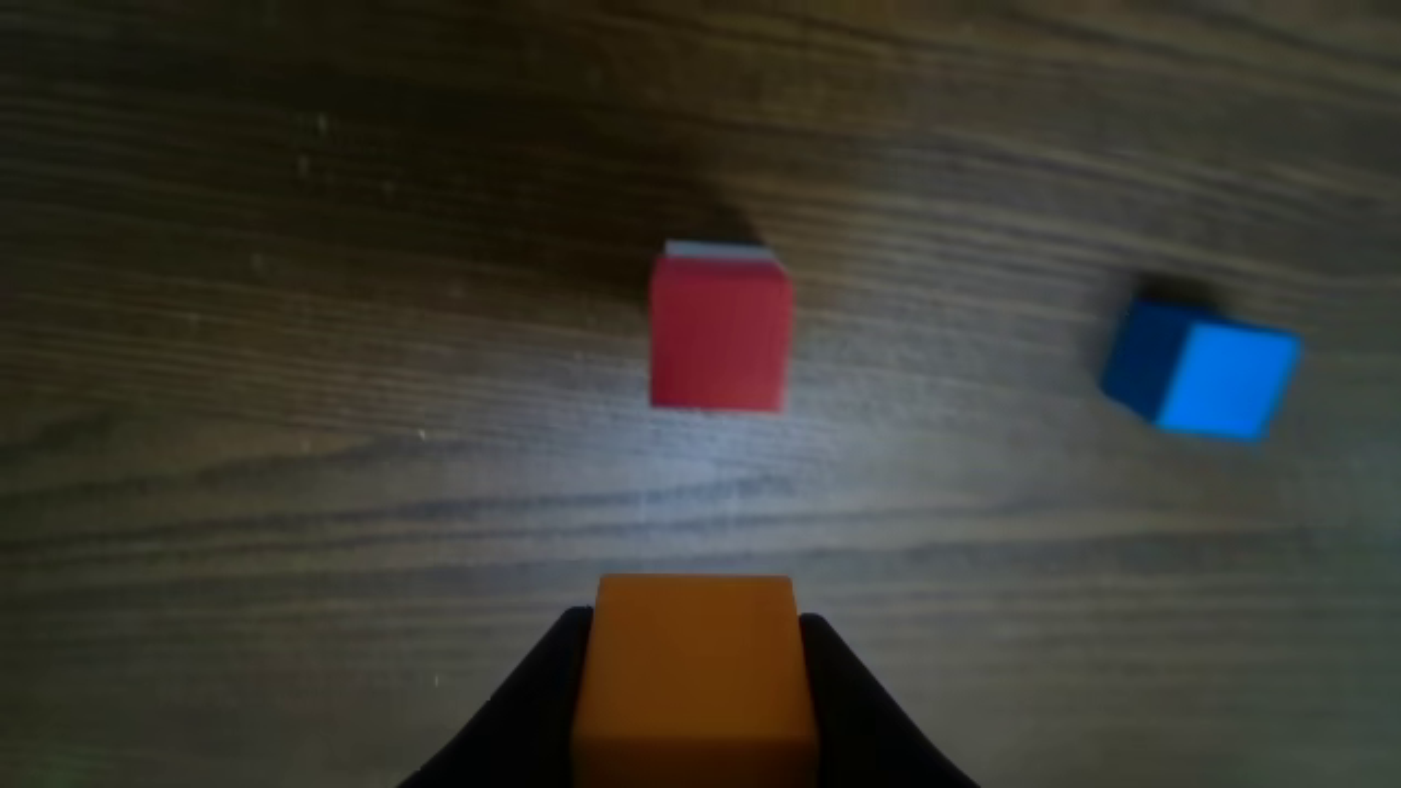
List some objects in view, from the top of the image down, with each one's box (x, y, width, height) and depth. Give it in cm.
red block: [650, 241, 142, 171]; 12.9 cm
blue cube: [1101, 300, 199, 140]; 16.3 cm

